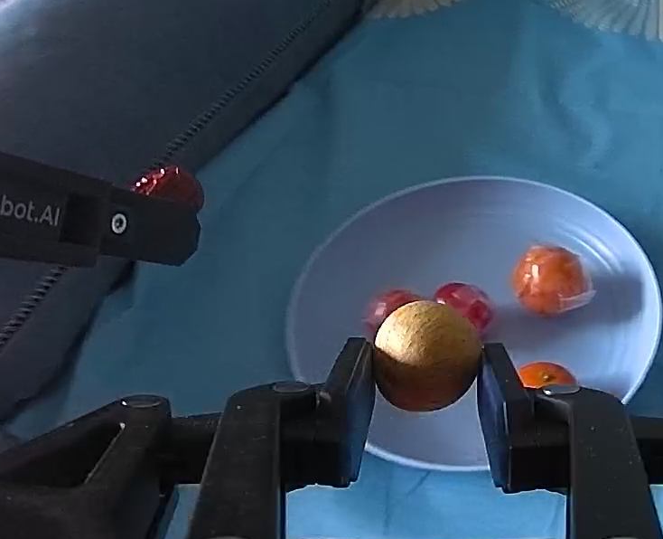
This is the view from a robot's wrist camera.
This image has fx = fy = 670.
* **sensor-to-spot at pixel (374, 22) distance:** 64 cm
* **the spot at pixel (233, 186) distance from lens:** 49 cm
* **measured distance the spot at pixel (233, 186) to the spot at pixel (247, 40):** 14 cm
* **the spot at pixel (247, 40) or the spot at pixel (662, 258) in front:** the spot at pixel (662, 258)
* **farther one between the spot at pixel (294, 68) and the spot at pixel (23, 145):** the spot at pixel (294, 68)
* **the spot at pixel (338, 458) camera range:** 10 cm
* **true distance the spot at pixel (374, 22) to the spot at pixel (662, 258):** 39 cm
* **the spot at pixel (23, 145) → the spot at pixel (294, 68) length:** 28 cm
